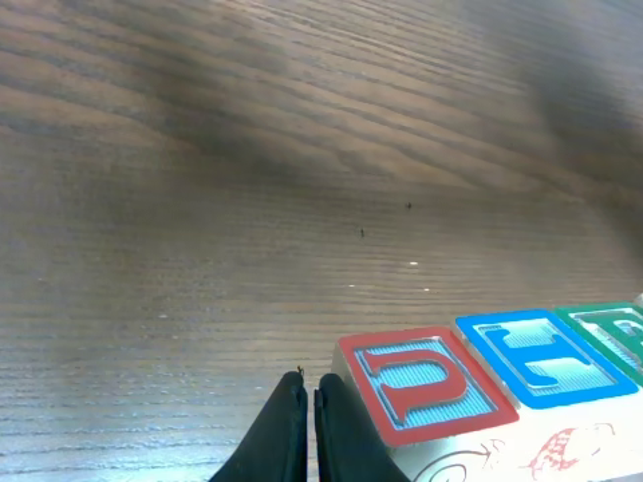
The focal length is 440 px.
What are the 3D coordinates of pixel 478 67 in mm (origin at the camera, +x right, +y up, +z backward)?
(113, 125, -314)

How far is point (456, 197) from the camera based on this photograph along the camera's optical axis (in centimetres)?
28.6

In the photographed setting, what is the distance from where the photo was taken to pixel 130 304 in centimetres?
19.8

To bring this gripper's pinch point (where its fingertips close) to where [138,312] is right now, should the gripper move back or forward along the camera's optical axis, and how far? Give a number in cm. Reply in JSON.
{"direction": "forward", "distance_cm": 10.4}

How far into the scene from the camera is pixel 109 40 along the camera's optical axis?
213 millimetres

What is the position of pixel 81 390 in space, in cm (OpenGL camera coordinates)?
(-10.4, -6.4, -18.5)

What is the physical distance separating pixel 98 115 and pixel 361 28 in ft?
0.55

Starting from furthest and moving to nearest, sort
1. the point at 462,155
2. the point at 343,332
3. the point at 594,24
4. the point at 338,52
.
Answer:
1. the point at 594,24
2. the point at 462,155
3. the point at 338,52
4. the point at 343,332

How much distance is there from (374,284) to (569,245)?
6.77 inches

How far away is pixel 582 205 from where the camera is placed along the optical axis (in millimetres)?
337

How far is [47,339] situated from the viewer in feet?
0.60

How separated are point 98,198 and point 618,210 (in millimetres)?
377

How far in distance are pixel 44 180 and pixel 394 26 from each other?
0.752 feet

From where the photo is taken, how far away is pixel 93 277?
193 millimetres

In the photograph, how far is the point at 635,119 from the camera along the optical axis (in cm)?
38.4

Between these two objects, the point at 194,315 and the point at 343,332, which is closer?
the point at 194,315

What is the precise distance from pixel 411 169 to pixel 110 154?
0.17 meters

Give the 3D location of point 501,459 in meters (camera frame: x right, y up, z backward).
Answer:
(0.039, -0.048, -0.095)

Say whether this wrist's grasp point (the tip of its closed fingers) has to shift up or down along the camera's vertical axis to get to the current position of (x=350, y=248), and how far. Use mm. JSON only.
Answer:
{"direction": "up", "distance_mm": 30}

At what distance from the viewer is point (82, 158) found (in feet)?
0.65

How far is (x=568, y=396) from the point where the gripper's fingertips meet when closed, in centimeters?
5.7

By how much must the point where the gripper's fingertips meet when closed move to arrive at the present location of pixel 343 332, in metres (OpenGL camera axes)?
(0.014, -0.016, -0.144)

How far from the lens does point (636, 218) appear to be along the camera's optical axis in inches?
14.28

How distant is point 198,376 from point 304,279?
2.85 inches

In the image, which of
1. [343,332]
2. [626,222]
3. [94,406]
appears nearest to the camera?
[94,406]

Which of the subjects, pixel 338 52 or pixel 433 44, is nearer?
pixel 338 52
